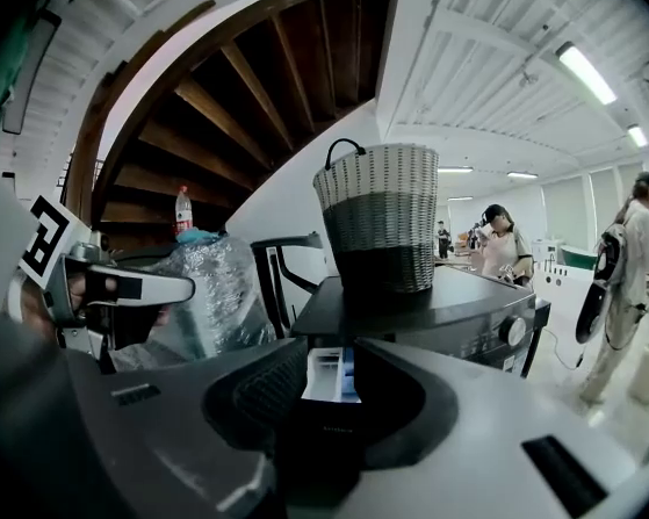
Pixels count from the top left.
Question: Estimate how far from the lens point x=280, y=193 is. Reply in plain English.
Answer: Point x=280, y=193 sits about 1716 mm away.

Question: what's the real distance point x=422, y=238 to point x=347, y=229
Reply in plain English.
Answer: About 220 mm apart.

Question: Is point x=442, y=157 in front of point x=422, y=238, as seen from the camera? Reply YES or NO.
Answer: NO

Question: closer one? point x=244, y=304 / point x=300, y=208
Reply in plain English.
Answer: Point x=244, y=304 is closer to the camera.

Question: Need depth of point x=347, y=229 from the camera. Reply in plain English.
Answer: Depth: 514 mm.

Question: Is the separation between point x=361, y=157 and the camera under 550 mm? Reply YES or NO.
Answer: YES

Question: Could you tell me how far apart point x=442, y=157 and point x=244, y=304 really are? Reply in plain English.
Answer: Close to 4218 mm.

